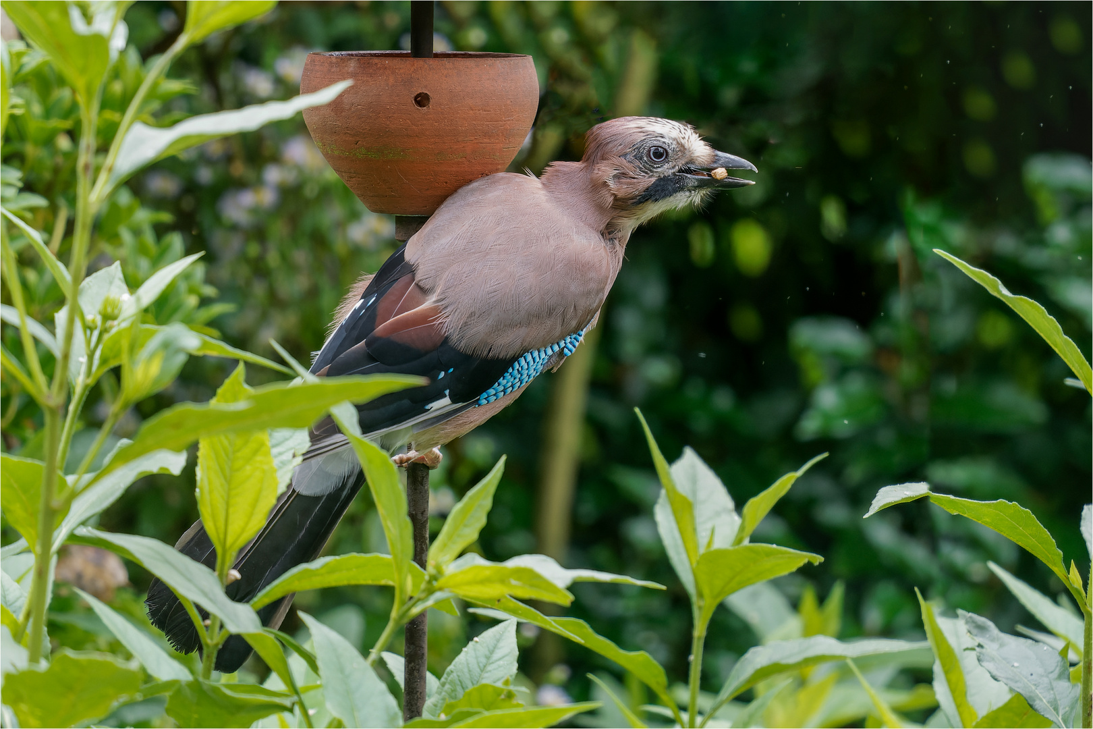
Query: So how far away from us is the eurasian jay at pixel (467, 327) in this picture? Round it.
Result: approximately 79 centimetres
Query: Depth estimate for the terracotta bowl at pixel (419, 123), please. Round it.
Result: approximately 75 centimetres
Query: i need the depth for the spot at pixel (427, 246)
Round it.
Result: approximately 80 centimetres
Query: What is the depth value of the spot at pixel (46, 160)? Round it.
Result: approximately 105 centimetres
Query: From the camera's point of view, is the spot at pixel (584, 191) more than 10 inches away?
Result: yes
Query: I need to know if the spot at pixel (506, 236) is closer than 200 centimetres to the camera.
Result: yes
